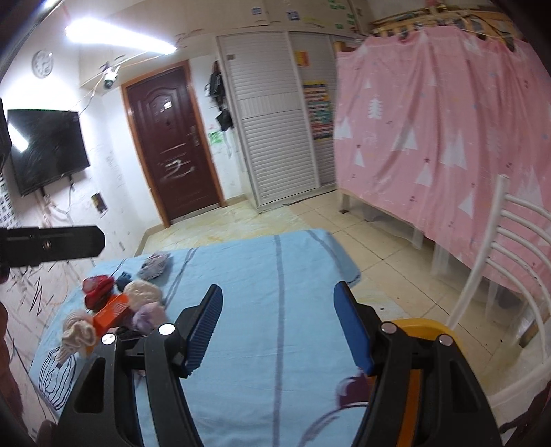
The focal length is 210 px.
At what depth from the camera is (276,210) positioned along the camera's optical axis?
2.303 meters

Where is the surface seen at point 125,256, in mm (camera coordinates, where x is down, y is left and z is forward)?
(220, 1513, 1712)

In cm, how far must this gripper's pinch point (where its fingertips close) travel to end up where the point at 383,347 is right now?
7.5

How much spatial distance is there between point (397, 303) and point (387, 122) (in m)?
1.147

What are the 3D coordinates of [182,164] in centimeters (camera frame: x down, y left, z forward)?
(-87.8, 119.0, 236.9)

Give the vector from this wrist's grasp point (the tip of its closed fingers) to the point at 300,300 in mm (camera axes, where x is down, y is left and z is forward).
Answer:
(40, -27, 108)

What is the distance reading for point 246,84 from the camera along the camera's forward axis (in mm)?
1661

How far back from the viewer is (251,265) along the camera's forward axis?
0.311 metres

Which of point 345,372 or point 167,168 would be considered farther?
point 167,168

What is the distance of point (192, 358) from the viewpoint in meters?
0.069

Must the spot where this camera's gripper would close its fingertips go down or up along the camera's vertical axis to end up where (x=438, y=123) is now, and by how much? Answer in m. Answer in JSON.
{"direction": "up", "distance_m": 0.664}

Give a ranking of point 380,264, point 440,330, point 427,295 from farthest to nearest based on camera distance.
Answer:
point 380,264
point 427,295
point 440,330

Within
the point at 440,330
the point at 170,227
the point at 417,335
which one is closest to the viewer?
the point at 440,330

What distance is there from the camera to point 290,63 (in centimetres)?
167.7

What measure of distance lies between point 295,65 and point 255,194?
5.002 feet

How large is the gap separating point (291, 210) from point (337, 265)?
6.481ft

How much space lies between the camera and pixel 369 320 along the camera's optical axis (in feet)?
0.263

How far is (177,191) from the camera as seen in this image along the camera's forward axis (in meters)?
2.484

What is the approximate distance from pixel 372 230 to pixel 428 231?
60.1 cm

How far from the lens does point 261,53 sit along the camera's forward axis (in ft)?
5.062

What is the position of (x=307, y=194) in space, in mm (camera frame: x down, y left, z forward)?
(-471, -360, 2412)

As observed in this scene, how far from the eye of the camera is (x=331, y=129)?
7.253 ft

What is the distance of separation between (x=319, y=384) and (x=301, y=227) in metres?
1.764

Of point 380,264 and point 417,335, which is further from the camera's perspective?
point 380,264

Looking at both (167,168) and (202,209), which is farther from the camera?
(202,209)

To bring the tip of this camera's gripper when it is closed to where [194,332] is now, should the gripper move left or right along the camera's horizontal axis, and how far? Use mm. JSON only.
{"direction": "left", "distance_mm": 35}

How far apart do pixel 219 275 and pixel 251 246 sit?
7.9 cm
